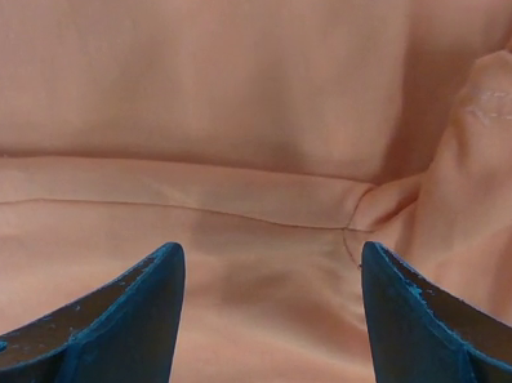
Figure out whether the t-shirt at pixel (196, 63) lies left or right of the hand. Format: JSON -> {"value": "left"}
